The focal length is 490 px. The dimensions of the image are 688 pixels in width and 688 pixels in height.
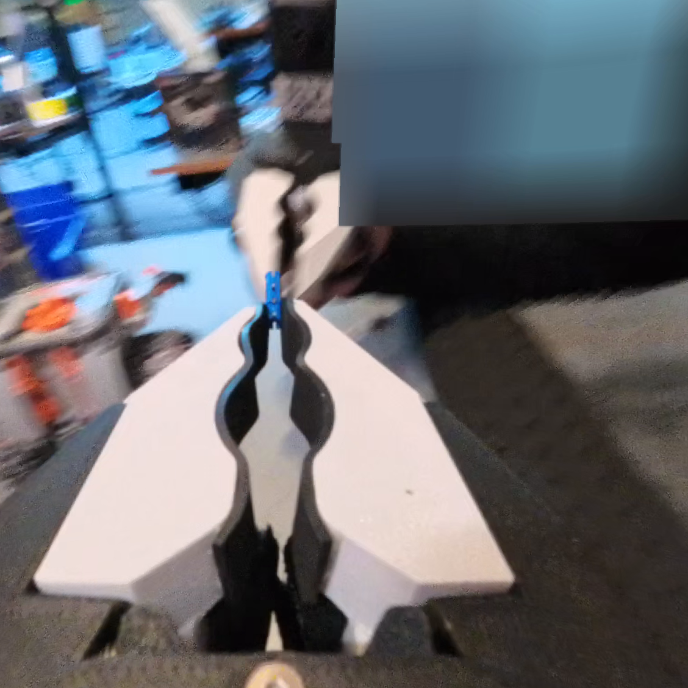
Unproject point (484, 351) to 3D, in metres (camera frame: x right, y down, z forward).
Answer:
(0.104, 0.007, 0.395)

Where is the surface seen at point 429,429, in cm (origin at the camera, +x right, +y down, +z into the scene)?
(1.4, 1.5, 9.0)

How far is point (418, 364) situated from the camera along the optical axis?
1.379 ft

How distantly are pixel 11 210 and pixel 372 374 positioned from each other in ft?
1.805

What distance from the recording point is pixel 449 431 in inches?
3.55

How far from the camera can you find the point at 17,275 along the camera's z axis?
19.23 inches

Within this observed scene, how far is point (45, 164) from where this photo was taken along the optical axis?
3501 millimetres

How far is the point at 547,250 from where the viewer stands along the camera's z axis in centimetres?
42.5

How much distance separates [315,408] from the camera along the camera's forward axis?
9.9 centimetres

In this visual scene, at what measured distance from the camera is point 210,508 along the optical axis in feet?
0.231

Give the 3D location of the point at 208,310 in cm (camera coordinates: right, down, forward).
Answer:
(-15.3, -3.5, 52.9)

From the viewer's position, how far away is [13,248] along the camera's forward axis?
0.485 metres

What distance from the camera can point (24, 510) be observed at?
66mm
